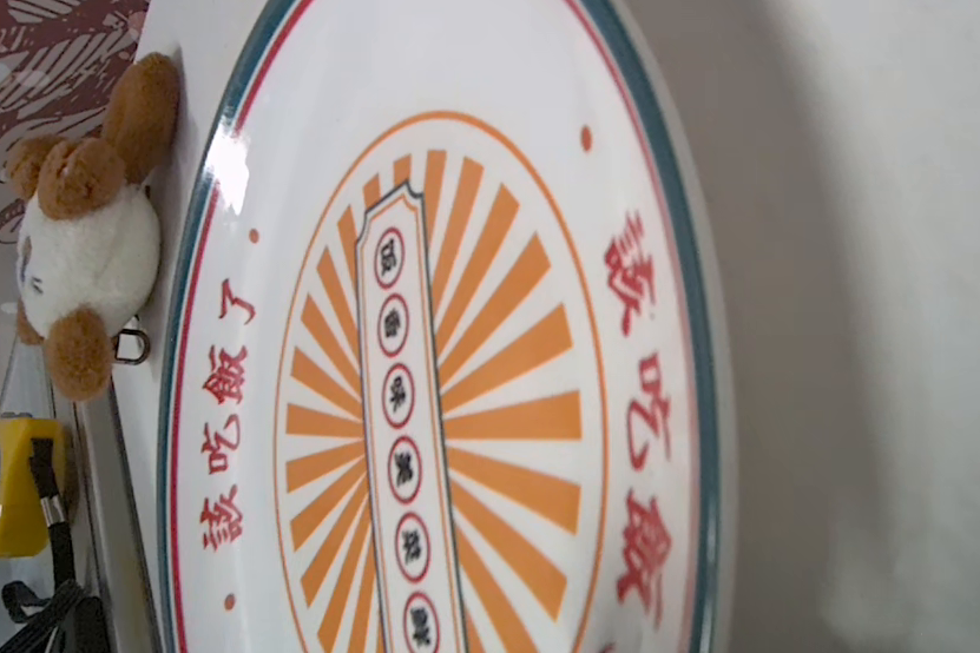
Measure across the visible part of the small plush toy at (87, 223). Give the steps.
True size: about 4.3 cm
Opposite edges: (23, 214), (159, 234)
Size in the image = sqrt((159 - 23)^2 + (234 - 214)^2) = 137 px
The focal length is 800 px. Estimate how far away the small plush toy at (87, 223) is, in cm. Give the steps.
Distance = focal length * true size / size in the image = 800 * 4.3 / 137 = 25.1 cm
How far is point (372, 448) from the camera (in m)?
0.15
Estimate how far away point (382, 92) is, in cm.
15.8
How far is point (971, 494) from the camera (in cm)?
7.9
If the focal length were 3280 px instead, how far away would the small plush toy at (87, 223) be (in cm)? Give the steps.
Distance = focal length * true size / size in the image = 3280 * 4.3 / 137 = 102.9 cm
